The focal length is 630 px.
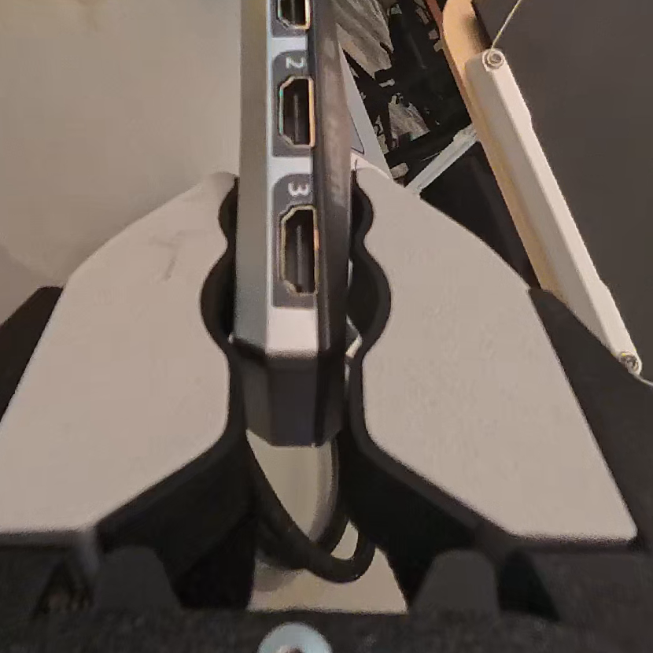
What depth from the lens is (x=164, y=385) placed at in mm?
79

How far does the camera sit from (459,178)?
1.80 metres

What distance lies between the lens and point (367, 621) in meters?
0.06

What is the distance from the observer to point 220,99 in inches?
13.09

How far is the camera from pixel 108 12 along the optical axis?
25.9 centimetres

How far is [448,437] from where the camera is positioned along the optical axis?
0.07 m

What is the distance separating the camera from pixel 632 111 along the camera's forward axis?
0.38 m

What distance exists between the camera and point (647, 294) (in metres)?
0.36

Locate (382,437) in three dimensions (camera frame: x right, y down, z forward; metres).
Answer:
(0.006, 0.012, 0.075)

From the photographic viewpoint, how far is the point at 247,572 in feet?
0.74
